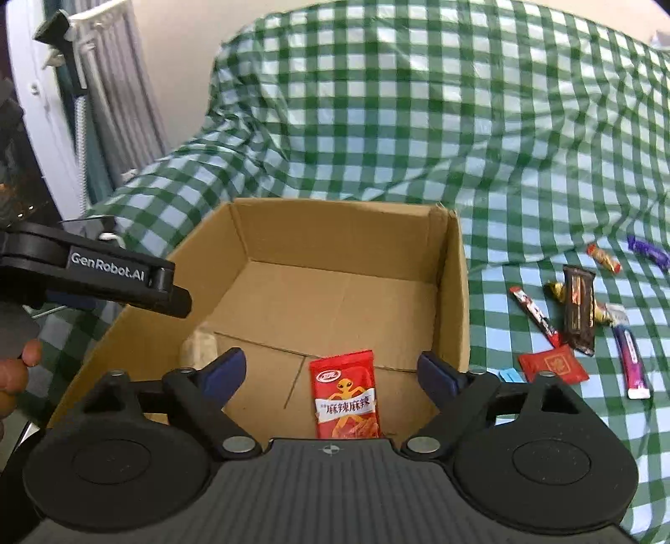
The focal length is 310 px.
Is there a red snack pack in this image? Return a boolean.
True

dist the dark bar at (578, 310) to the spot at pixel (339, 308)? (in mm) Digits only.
302

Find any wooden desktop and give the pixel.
Can't see any wooden desktop

